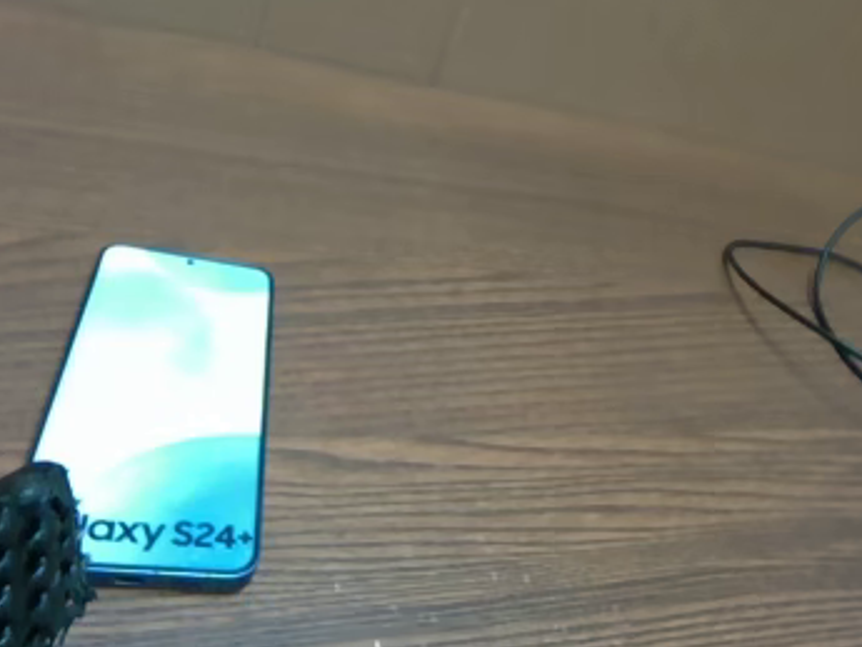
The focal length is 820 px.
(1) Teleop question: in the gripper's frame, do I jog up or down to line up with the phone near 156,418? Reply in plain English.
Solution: To aim directly at the phone near 156,418, the end effector must shift, in its own frame, down.
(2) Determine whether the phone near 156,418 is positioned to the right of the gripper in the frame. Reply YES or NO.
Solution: NO
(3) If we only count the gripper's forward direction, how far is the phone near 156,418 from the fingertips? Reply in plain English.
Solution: To be level with the phone near 156,418, the gripper must still advance 6.1 in.
